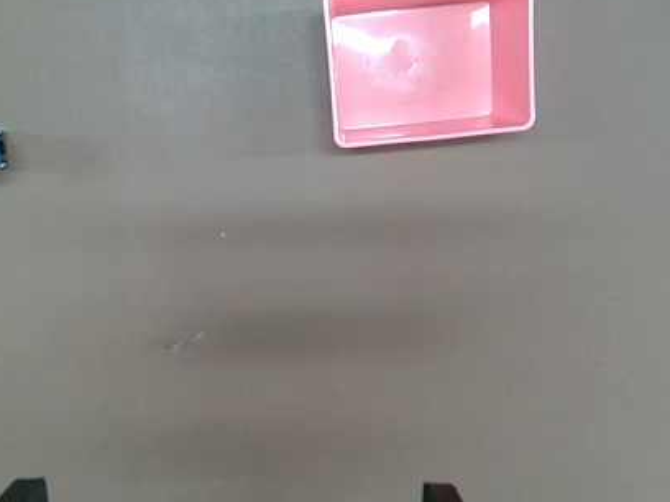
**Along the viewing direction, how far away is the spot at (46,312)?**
Its depth is about 540 millimetres.

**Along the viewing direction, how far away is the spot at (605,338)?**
Its depth is about 587 millimetres.

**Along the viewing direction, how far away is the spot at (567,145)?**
Its depth is about 547 millimetres.

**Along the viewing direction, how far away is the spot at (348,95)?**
Its depth is about 521 millimetres.

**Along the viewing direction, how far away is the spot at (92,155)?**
Its depth is about 515 millimetres.

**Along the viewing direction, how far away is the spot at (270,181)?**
Its depth is about 532 millimetres.

